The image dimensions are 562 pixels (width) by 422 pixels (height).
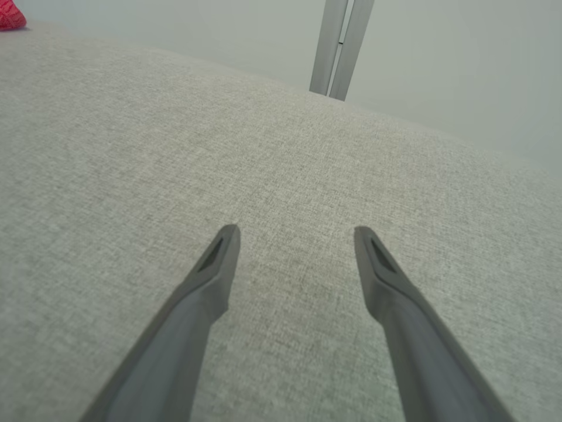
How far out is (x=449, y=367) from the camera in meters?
0.056

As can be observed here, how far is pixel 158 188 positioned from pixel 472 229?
6.45 inches

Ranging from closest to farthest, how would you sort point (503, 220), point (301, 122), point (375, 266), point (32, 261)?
point (375, 266)
point (32, 261)
point (503, 220)
point (301, 122)

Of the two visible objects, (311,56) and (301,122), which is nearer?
(301,122)

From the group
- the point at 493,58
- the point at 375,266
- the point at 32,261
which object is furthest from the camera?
the point at 493,58

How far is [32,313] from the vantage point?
93 mm

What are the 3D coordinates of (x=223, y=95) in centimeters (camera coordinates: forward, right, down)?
(23.2, -4.6, -9.2)

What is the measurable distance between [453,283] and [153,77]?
25.9 centimetres

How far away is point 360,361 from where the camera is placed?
0.096 meters

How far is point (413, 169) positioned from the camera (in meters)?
0.188

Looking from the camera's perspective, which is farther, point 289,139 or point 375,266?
point 289,139

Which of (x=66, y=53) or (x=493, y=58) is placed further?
(x=493, y=58)

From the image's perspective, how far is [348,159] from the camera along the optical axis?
0.184m

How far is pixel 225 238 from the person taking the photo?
0.099m

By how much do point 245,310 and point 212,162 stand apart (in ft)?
0.290

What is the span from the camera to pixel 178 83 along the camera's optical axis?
0.781 feet

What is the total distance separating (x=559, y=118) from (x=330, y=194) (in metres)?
0.560

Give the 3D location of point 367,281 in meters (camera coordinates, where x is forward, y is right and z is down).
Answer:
(0.086, 0.026, 0.021)

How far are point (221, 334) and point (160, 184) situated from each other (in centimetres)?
8.1

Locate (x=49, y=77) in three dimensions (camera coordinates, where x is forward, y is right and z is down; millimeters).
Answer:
(213, -175, -101)

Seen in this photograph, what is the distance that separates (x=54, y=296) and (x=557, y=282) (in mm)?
216

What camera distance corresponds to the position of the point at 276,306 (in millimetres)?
105

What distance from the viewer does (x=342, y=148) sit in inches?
7.68
